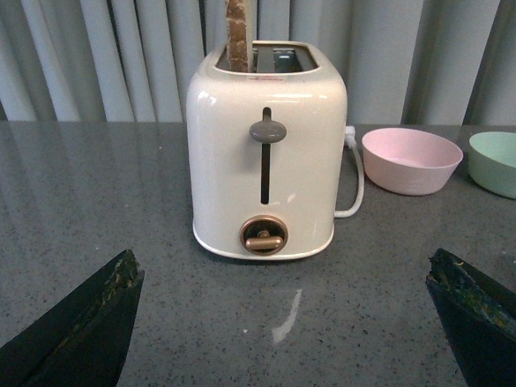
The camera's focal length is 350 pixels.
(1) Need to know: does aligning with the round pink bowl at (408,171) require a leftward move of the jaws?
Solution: nope
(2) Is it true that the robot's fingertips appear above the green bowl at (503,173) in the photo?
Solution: Nope.
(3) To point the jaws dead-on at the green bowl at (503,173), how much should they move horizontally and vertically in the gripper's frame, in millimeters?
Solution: Move the gripper 284 millimeters right and 122 millimeters down.
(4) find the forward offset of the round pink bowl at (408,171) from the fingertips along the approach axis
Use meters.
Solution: 0.266 meters in the pointing direction.
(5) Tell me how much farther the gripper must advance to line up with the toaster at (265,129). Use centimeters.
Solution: The toaster at (265,129): 13.2 centimeters.
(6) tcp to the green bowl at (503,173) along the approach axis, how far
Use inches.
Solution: The green bowl at (503,173): 10.6 inches.
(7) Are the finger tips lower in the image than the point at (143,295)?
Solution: Nope.
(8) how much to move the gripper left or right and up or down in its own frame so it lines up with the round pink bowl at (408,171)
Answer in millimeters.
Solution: Go 172 millimeters right and 117 millimeters down.
